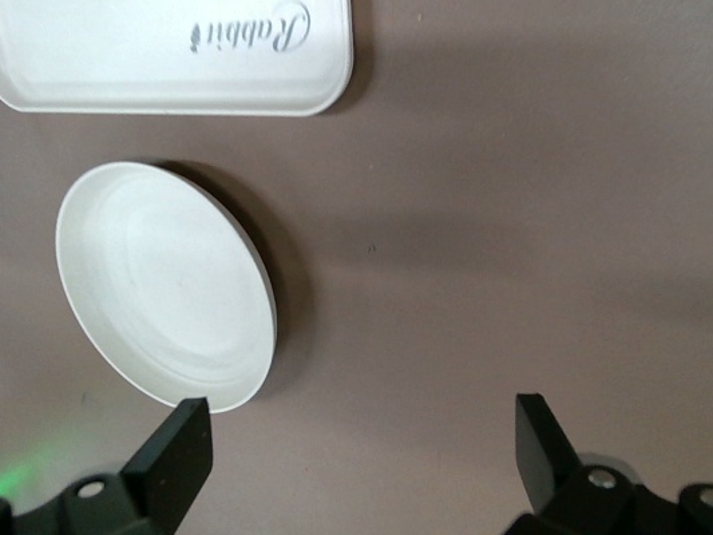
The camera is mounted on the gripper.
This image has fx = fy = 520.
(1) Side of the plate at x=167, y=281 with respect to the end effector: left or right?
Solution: left
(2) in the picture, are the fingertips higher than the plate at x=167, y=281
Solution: no
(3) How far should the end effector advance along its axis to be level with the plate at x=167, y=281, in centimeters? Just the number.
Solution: 24.1
